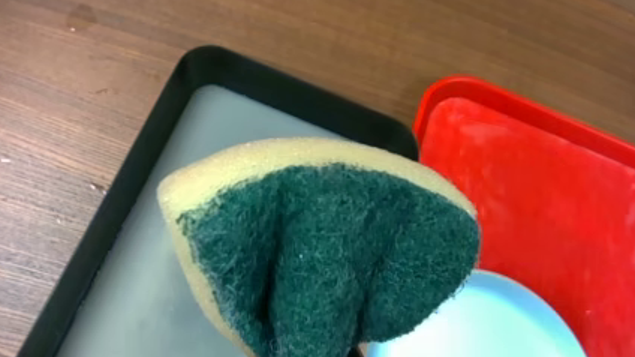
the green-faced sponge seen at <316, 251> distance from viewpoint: 0.08 meters
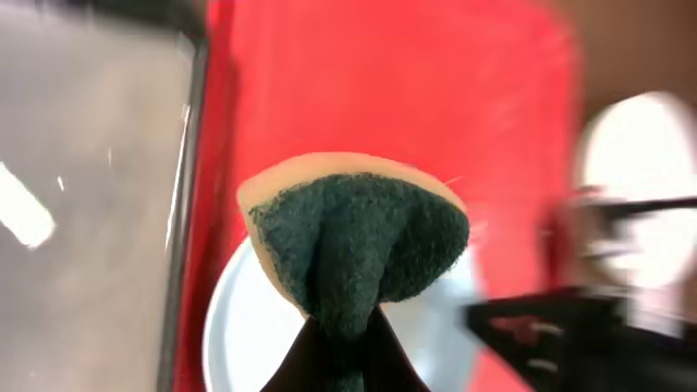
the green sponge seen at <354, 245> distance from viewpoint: 0.07 meters
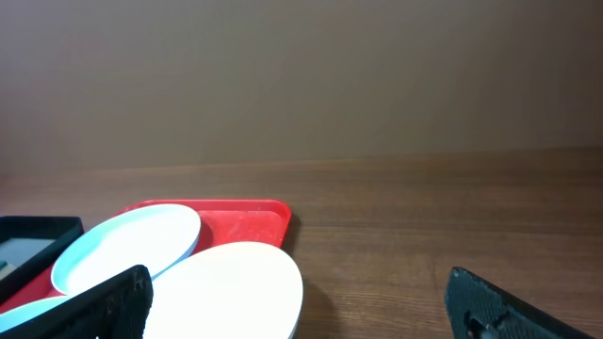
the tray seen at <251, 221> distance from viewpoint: 0.45 meters
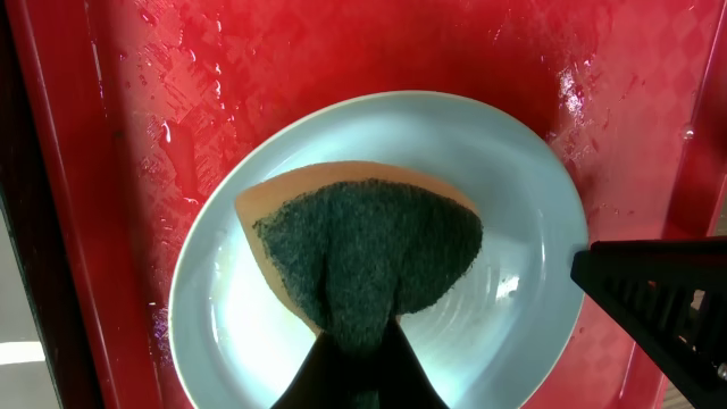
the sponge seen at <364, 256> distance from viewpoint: 0.08 meters
